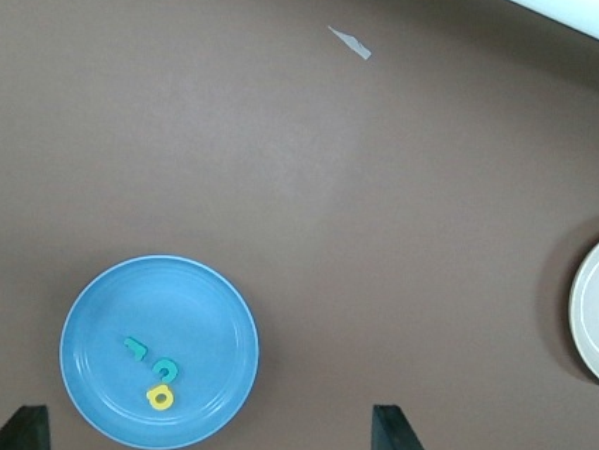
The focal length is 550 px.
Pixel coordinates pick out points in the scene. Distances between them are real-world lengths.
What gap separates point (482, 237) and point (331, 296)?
7.02 inches

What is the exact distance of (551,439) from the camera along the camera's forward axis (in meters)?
0.644

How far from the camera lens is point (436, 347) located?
616 millimetres

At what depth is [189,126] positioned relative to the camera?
21.92 inches

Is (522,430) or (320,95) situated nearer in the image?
(320,95)

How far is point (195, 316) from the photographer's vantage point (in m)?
0.563

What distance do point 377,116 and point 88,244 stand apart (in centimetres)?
33.2

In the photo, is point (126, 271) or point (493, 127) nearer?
point (126, 271)

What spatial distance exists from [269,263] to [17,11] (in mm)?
365

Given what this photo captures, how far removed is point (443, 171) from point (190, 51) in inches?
11.71

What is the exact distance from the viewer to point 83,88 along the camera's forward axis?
536 mm

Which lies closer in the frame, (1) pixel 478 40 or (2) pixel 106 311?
(2) pixel 106 311

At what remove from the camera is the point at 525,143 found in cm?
61.9

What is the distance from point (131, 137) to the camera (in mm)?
547

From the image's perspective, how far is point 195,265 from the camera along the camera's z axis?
54.7 cm

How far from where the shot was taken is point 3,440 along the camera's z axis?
0.122m

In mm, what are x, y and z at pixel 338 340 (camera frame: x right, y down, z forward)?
(41, 124, 597)

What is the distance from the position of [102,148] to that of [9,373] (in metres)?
0.251

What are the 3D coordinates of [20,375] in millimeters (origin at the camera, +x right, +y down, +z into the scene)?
(-289, 157, 542)

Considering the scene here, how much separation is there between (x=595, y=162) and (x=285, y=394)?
1.399 ft

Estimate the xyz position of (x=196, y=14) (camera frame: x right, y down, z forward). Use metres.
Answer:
(-0.107, -0.217, 0.551)
